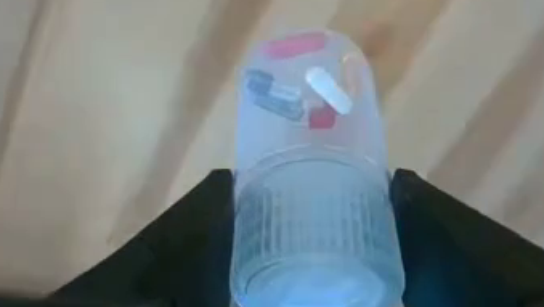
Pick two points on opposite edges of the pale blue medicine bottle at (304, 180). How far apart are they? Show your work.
Actual size ≈ 3.1 cm
Edge pixels: (235, 180), (390, 180)
Apparent size = 390 - 235 = 155 px
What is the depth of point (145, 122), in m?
0.231
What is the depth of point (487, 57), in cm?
24.4
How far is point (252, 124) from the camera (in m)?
0.116
